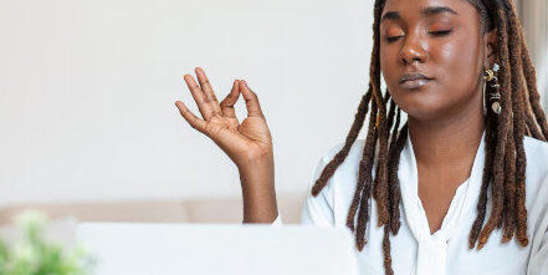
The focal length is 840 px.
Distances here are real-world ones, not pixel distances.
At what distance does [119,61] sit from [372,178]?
9.24 ft

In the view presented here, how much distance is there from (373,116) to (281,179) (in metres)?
2.92

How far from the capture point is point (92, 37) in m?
4.10

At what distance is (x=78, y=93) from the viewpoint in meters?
4.05

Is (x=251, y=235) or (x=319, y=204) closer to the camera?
(x=251, y=235)

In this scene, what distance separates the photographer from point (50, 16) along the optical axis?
398cm

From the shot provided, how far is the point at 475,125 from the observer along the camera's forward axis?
1.49m

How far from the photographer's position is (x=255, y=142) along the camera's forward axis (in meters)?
1.39

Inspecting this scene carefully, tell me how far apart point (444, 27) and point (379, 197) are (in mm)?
315

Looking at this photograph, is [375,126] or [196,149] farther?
[196,149]

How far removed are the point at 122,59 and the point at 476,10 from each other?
2904 millimetres

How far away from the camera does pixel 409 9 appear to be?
1.44m

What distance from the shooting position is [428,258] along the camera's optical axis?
4.41 feet

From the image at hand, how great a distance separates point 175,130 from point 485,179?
3026mm

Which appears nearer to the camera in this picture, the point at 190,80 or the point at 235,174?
the point at 190,80

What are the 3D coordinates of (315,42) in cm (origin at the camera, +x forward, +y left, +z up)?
(477, -23, 53)

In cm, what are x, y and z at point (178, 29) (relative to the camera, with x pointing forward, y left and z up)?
(435, 48, 55)

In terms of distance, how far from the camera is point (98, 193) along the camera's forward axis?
4.10 m

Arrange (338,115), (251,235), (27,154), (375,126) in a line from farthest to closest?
(338,115), (27,154), (375,126), (251,235)

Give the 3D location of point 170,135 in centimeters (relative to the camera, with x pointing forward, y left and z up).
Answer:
(431, 51, 1)

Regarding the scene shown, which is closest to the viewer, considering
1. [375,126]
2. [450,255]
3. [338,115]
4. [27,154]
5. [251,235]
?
[251,235]

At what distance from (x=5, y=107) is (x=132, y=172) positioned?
0.67 metres

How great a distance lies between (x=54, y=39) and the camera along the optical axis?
13.1 feet
